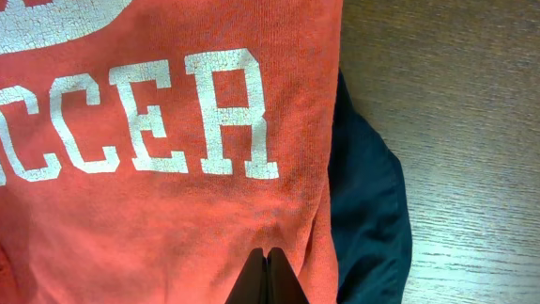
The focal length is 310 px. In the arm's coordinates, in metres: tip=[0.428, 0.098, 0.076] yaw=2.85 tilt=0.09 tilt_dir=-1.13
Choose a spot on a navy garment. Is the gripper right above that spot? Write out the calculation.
Navy garment: at (370, 216)
Going straight down, the gripper lands at: (274, 192)
Gap right in the picture ~ 0.052 m
Gap up in the picture ~ -0.028 m
Picture right, in the arm's axes = (cos(yaw), sin(yaw)) = (cos(2.85), sin(2.85)) = (-0.958, 0.287)
Picture up, in the arm's axes = (-sin(yaw), cos(yaw)) = (-0.287, -0.958)
Move = gap right * picture right + gap up * picture up = 0.052 * (-0.958, 0.287) + (-0.028) * (-0.287, -0.958) = (-0.042, 0.042) m
New position = tip + move = (0.428, 0.098) + (-0.042, 0.042) = (0.386, 0.140) m
Length of the move = sqrt((-0.042)**2 + 0.042**2) = 0.059 m
Lined up (within 0.02 m)? 0.059 >= 0.02, so no
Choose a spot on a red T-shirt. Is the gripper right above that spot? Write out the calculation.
Red T-shirt: at (153, 88)
Going straight down, the gripper lands at: (274, 192)
Gap right in the picture ~ -0.054 m
Gap up in the picture ~ 0.043 m
Picture right, in the arm's axes = (cos(yaw), sin(yaw)) = (cos(2.85), sin(2.85)) = (-0.958, 0.287)
Picture up, in the arm's axes = (-sin(yaw), cos(yaw)) = (-0.287, -0.958)
Move = gap right * picture right + gap up * picture up = -0.054 * (-0.958, 0.287) + 0.043 * (-0.287, -0.958) = (0.039, -0.057) m
New position = tip + move = (0.428, 0.098) + (0.039, -0.057) = (0.467, 0.041) m
Length of the move = sqrt(0.039**2 + (-0.057)**2) = 0.069 m
Lined up (within 0.02 m)? 0.069 >= 0.02, so no
